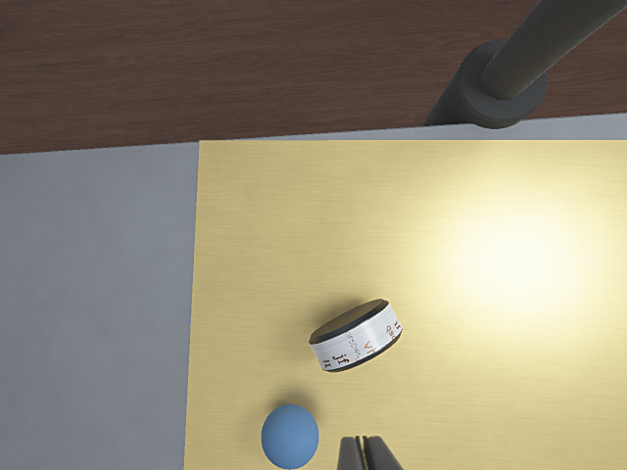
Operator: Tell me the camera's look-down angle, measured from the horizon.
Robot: 85 degrees.
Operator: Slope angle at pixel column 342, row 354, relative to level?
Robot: 23 degrees.
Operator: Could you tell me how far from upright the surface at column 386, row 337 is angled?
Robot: 55 degrees.
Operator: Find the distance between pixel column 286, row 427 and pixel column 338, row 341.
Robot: 10 cm.
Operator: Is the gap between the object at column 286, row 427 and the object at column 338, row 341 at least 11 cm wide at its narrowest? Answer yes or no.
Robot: No.
